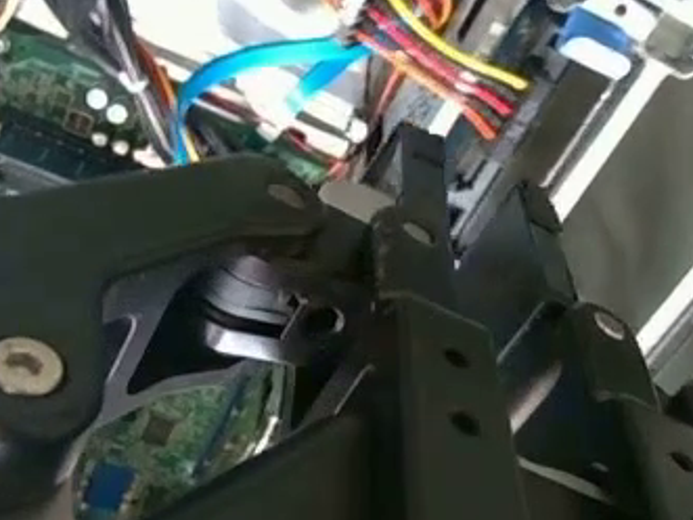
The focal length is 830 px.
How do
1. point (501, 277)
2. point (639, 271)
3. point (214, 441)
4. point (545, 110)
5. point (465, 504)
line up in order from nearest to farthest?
point (465, 504) < point (501, 277) < point (545, 110) < point (639, 271) < point (214, 441)

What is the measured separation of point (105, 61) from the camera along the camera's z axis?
0.29 metres

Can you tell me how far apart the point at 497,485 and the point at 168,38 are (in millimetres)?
318

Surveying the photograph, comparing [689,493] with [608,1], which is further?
[608,1]

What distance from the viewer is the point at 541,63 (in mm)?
202

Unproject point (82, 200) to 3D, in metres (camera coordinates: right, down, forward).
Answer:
(-0.029, -0.007, 0.093)

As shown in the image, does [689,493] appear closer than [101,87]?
Yes

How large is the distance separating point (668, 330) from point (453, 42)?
0.344ft

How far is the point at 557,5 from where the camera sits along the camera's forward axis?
0.19 meters

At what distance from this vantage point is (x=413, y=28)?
199mm

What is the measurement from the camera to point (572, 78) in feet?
0.67

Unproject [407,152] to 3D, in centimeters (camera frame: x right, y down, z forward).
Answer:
(1.1, -1.9, 14.3)

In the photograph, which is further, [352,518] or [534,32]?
[534,32]

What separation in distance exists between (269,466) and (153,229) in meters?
0.03

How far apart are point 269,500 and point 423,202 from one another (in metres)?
0.07

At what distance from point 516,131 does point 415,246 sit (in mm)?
106

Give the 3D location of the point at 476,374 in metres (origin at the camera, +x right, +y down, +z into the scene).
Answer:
(0.014, 0.012, 0.089)

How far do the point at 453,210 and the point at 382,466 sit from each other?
0.502ft

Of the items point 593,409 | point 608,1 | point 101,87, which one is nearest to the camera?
point 593,409

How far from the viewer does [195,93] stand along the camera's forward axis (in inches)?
9.08

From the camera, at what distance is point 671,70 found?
19.9 cm

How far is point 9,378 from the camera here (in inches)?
2.74

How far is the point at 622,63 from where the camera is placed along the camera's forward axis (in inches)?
7.50
